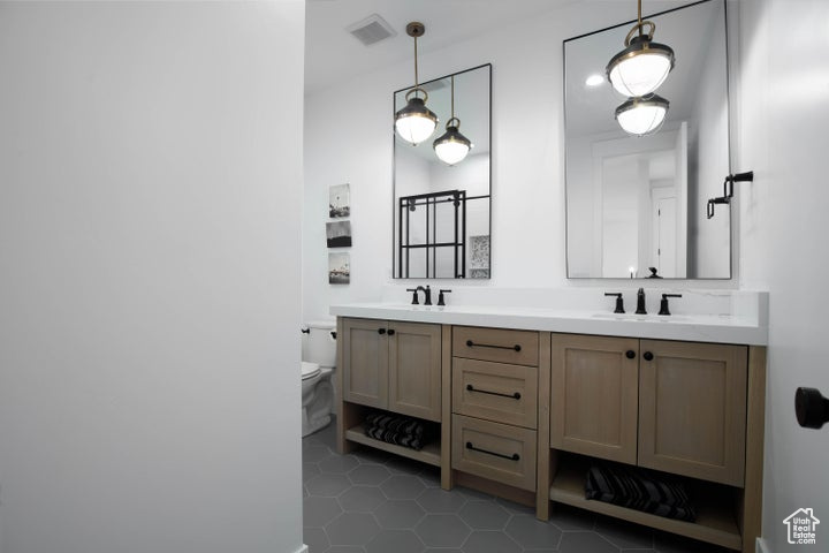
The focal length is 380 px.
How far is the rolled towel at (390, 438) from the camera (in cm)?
226.4
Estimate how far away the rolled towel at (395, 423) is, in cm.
234.8
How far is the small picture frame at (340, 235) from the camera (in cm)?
315.4
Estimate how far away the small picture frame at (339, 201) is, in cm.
317.2
